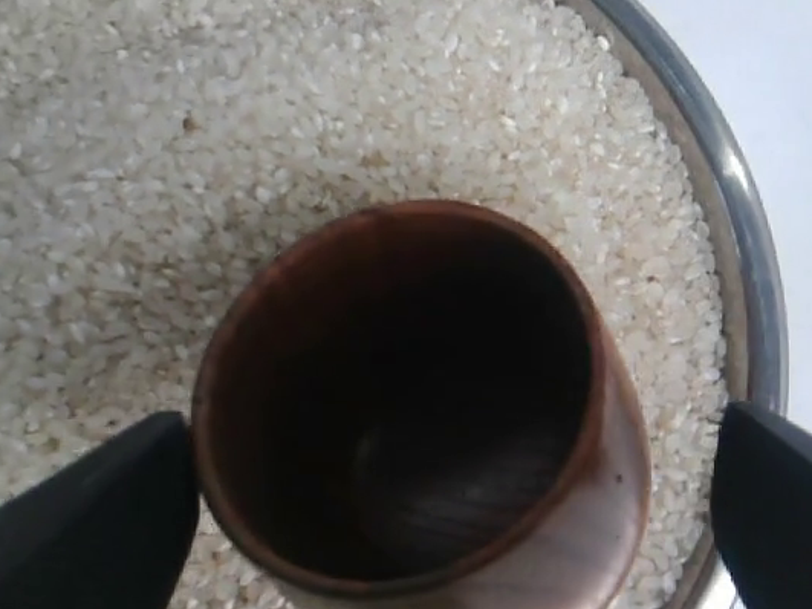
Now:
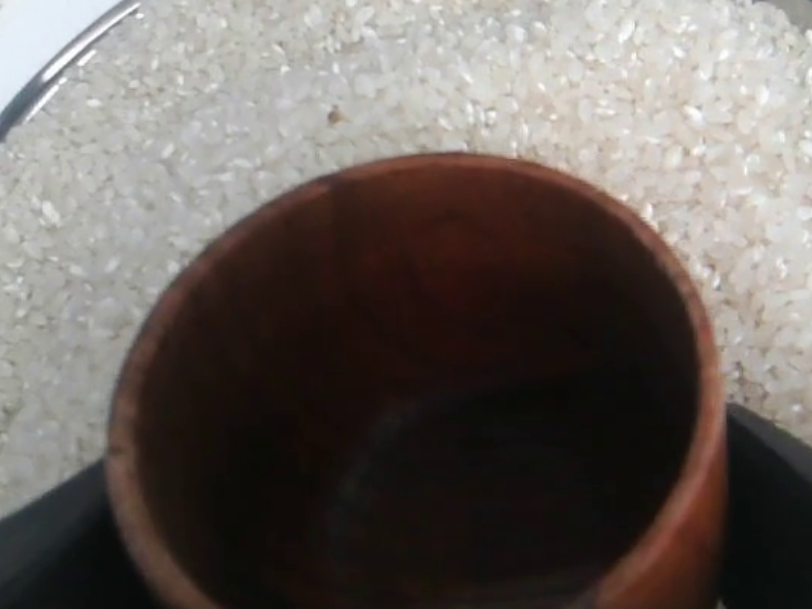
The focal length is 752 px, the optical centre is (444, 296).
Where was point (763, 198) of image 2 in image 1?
[563, 194]
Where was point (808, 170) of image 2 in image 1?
[597, 167]
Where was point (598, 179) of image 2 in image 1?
[435, 180]
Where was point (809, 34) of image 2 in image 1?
[600, 39]
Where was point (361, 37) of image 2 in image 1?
[199, 23]
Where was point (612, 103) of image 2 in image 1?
[442, 114]
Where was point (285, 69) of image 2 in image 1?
[122, 54]
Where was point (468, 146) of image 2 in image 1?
[320, 151]
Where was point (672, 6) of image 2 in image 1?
[488, 20]
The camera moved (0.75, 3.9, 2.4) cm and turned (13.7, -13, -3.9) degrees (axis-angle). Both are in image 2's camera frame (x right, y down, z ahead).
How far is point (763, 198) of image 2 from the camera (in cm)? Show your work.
Same point in image 1: (563, 194)
Lens distortion: small
Corrected for the turn = (563, 194) rotated by (-13.7, 13, 3.9) degrees = (749, 390)
Disparity in y = 390 - 198 = 192 px
Pixels from centre = 390 - 296 = 94 px
Depth = (focal length · move down - pixels from centre · move ahead) / disparity = (752 · 3.9 - 94 · 2.4) / 192 = (2932.8 - 225.6) / 192 = 2707.2 / 192 = 14.1 cm
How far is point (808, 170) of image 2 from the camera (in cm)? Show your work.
Same point in image 1: (597, 167)
Lens distortion: small
Corrected for the turn = (597, 167) rotated by (-13.7, 13, 3.9) degrees = (787, 363)
Disparity in y = 363 - 170 = 193 px
Pixels from centre = 363 - 296 = 67 px
Depth = (focal length · move down - pixels from centre · move ahead) / disparity = (752 · 3.9 - 67 · 2.4) / 193 = (2932.8 - 160.8) / 193 = 2772 / 193 = 14.4 cm
